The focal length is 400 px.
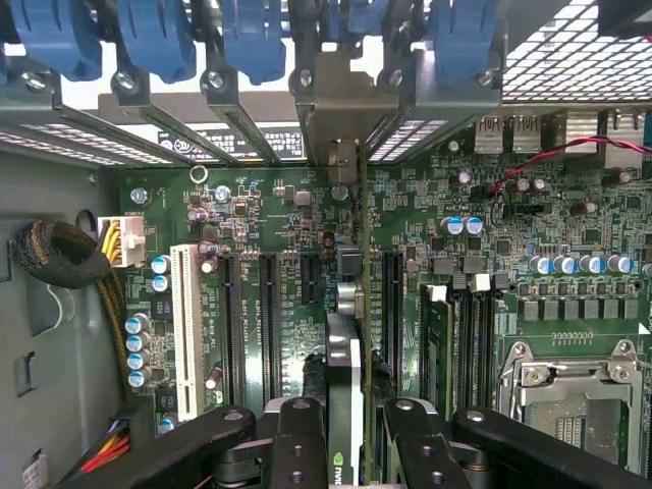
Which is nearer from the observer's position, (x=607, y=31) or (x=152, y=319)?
(x=607, y=31)

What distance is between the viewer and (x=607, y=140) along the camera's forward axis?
0.473 feet

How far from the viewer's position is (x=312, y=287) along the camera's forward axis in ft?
0.66

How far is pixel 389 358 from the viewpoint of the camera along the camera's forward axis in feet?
0.67

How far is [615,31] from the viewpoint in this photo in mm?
73

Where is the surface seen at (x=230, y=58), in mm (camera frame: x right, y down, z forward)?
(-19, -39, 81)

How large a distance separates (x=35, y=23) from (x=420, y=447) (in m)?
0.11

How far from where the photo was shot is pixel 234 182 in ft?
0.65

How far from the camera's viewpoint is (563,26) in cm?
9.7

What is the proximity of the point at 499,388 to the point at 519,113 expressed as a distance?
137 millimetres

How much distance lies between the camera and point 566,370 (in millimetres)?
206

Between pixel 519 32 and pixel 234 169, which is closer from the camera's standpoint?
pixel 519 32

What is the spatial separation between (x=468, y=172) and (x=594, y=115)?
2.21 inches

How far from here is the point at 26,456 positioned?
0.479ft

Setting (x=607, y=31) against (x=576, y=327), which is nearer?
(x=607, y=31)

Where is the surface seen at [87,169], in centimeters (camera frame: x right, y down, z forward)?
(-10.9, -3.7, 18.2)

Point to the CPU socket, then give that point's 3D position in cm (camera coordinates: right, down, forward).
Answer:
(564, 408), at (12.6, 8.3, 20.8)

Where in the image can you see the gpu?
(344, 351)

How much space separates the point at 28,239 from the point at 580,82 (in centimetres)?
20.1
